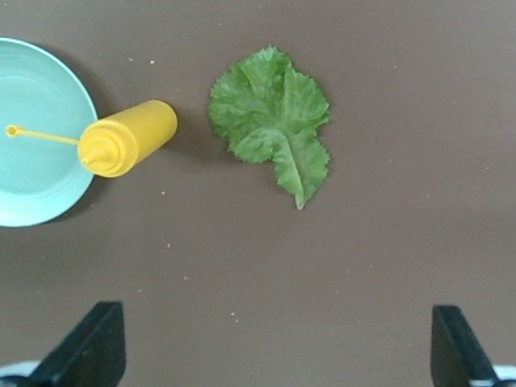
Shift needed to aim at the lettuce leaf at (267,110), excluding any forward motion? Round it.
=> Left by 0.04 metres and up by 0.03 metres.
Shift needed to aim at the yellow squeeze bottle at (117,141), excluding any forward motion? Round it.
=> Left by 0.14 metres and up by 0.02 metres.
In this picture, how far from the camera is the lettuce leaf at (267,110)? Round it.
=> 0.55 metres.
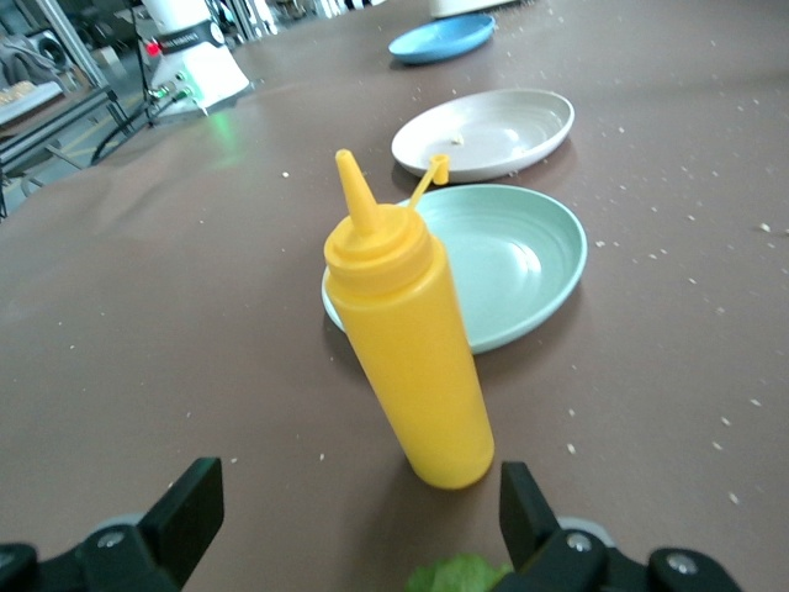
Shift needed to aim at the plate at (515,243), excluding any forward motion? Round it.
=> Right by 0.11 metres and up by 0.08 metres.
Shift needed to aim at the yellow squeeze bottle at (390,286), excluding any forward motion? Round it.
=> Right by 0.01 metres and up by 0.06 metres.
In this picture, how far from the camera is the plate at (515,243)? Round it.
=> 0.38 metres.
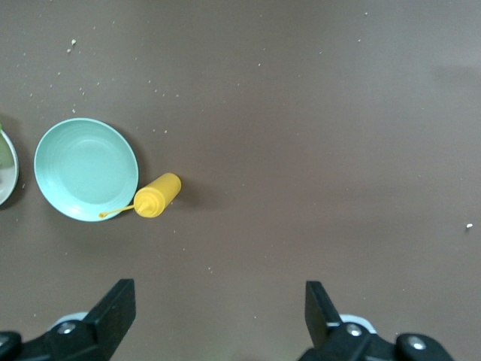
Shift needed to aim at the yellow squeeze bottle at (155,195), excluding any forward motion? Round it.
=> Left by 0.12 metres and up by 0.01 metres.
In this picture, how far from the camera is the yellow squeeze bottle at (155,195)? Round it.
=> 0.43 metres.
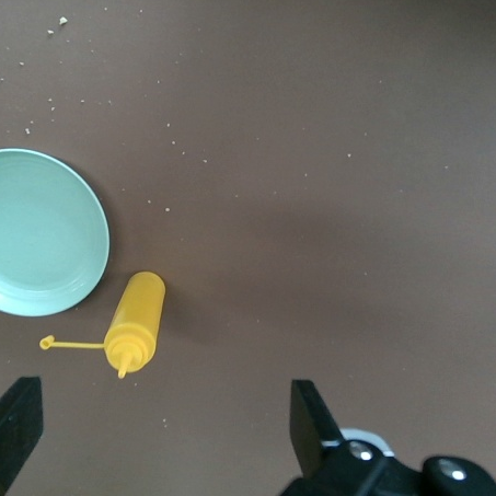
Shift needed to aim at the mint green plate at (22,228), excluding any forward motion? Round it.
=> Left by 0.19 metres and up by 0.03 metres.
In this picture, how far from the camera is the yellow squeeze bottle at (128,345)? Round it.
=> 0.37 metres.
